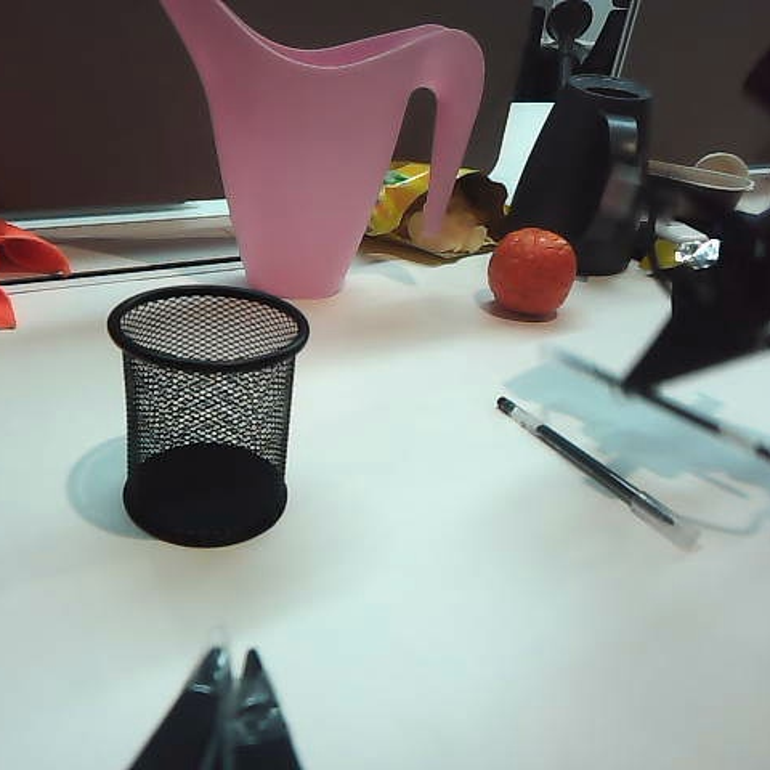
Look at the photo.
Operator: How wide must the gripper open to fit around the orange fruit?
1) 42mm
2) 69mm
Robot: 2) 69mm
